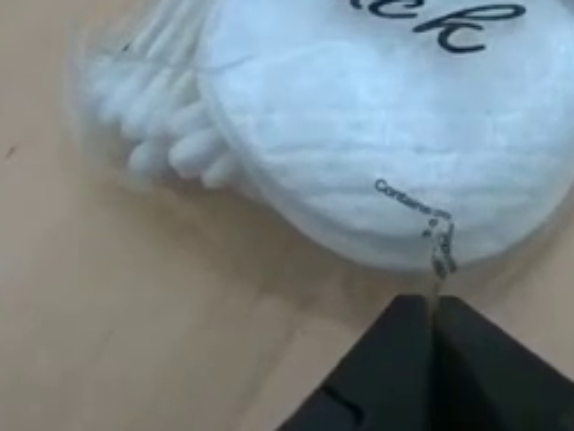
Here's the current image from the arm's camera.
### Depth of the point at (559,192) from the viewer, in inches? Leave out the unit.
4.5

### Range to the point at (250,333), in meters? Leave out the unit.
0.127

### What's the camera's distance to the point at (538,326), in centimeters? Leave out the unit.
12.1

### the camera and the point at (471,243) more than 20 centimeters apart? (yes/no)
no

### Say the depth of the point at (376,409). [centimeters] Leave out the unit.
6.9

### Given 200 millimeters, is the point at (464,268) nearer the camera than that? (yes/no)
yes

